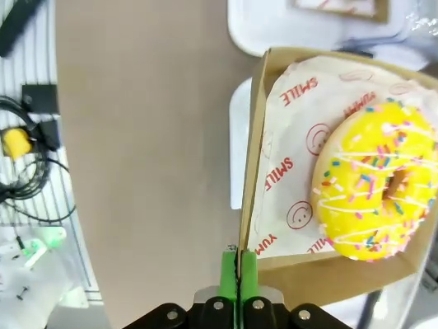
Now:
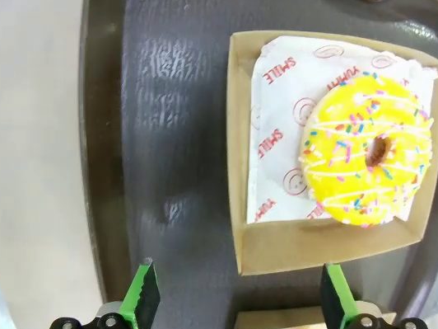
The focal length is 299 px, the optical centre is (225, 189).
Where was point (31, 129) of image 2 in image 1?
[144, 30]
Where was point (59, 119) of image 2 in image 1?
[178, 19]
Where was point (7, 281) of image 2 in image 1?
[94, 217]
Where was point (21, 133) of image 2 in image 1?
[132, 35]
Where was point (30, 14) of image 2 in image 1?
out of view
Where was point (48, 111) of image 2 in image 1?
[165, 11]
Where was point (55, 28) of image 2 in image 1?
out of view
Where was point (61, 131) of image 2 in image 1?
[180, 30]
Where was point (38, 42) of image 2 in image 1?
out of view
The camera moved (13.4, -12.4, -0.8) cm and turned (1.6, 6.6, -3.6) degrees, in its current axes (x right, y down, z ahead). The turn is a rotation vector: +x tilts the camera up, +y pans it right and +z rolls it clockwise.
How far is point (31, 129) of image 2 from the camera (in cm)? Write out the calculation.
Match in image 1: (144, 30)
Lens distortion: too large to triangulate
Estimated depth ≈ 34.5 cm
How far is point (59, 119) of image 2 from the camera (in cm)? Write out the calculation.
Match in image 1: (178, 19)
Lens distortion: too large to triangulate
Estimated depth ≈ 34.8 cm
